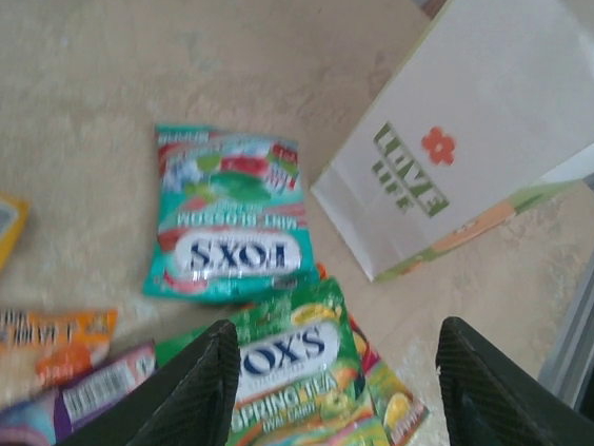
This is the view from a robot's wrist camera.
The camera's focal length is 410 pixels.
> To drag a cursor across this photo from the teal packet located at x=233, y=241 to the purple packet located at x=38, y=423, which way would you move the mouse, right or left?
left
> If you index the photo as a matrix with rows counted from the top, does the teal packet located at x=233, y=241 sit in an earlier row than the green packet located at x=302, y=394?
yes
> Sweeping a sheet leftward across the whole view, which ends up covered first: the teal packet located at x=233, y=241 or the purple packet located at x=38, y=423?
the teal packet
